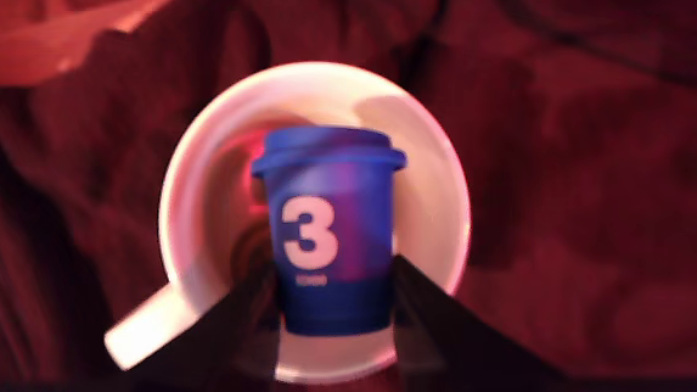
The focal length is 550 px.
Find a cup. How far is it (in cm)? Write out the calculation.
Position in the image: (327, 178)
Endpoints: (329, 127), (329, 335)
Size in pixels = 335 − 127 = 208 px
Physical size ≈ 4.2 cm
Depth = focal length × physical size ÷ size in pixels = 550 × 4.2 ÷ 208 = 11.1 cm
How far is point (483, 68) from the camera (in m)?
0.228
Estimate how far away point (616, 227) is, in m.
0.227
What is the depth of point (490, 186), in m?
0.225
